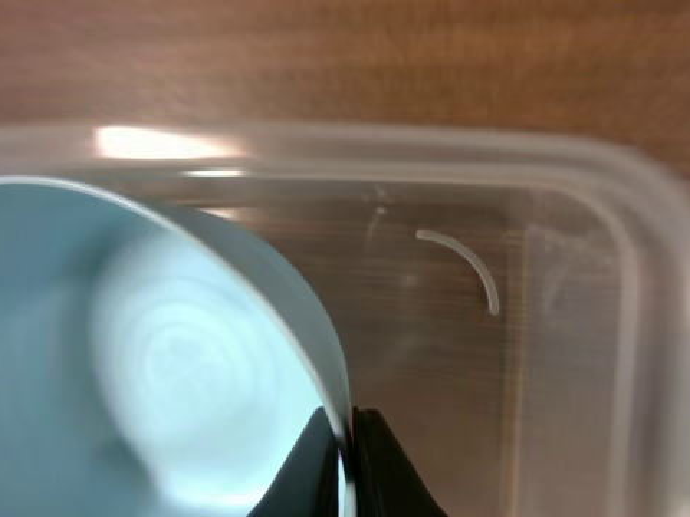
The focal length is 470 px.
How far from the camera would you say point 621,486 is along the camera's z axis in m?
0.161

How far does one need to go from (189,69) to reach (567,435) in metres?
0.194

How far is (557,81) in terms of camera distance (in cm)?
14.8

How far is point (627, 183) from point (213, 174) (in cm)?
14.6

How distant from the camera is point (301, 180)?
0.569ft

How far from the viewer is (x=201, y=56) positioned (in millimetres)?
176

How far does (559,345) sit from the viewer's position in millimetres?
159

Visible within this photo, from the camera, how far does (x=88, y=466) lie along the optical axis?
15.0 cm

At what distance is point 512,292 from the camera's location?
0.527ft

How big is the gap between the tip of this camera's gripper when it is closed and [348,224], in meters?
0.090

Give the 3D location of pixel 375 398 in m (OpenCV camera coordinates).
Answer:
(0.012, 0.054, 0.179)

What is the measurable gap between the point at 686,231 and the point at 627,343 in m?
0.041

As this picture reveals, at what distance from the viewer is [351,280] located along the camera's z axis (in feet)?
0.572

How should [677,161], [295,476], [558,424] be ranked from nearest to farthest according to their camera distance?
1. [295,476]
2. [677,161]
3. [558,424]

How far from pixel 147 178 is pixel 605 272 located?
0.174 m

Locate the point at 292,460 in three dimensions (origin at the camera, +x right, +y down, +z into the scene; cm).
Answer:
(-0.8, 3.0, 6.9)

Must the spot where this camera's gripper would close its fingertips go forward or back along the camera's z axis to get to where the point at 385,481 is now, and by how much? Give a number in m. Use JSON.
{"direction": "back", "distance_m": 0.032}

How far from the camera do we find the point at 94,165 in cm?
19.4

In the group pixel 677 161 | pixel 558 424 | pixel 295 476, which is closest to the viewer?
pixel 295 476

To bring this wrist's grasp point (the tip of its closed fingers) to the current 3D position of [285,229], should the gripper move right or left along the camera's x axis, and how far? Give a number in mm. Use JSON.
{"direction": "left", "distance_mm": 25}

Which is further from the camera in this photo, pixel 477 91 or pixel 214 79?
pixel 214 79

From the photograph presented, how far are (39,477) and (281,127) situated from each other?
0.137 m

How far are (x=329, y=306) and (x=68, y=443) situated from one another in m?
0.096

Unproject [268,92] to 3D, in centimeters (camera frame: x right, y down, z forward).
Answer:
(-2.8, -6.1, 17.1)

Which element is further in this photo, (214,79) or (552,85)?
(214,79)

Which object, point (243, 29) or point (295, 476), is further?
point (243, 29)

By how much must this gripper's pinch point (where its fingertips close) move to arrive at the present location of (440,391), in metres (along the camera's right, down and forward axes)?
(0.033, 0.015, 0.077)
